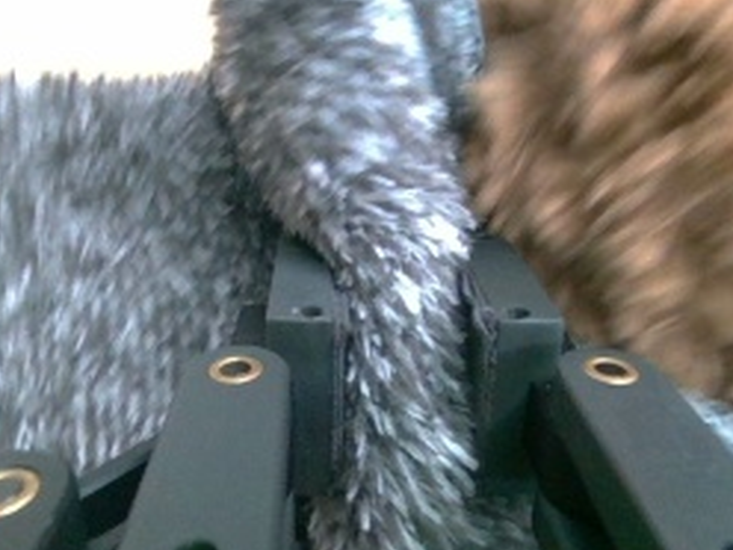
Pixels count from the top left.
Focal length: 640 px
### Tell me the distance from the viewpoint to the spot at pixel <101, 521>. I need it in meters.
Approximately 0.069 meters.

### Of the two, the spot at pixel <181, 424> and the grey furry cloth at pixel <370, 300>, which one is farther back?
That's the grey furry cloth at pixel <370, 300>.

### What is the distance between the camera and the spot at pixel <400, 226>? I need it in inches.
About 3.8 inches from the camera.

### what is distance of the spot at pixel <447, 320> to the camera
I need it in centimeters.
9.3 centimeters.

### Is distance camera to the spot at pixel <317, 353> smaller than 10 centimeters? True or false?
True.

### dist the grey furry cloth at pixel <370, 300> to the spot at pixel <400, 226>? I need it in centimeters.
About 1.2 centimeters.

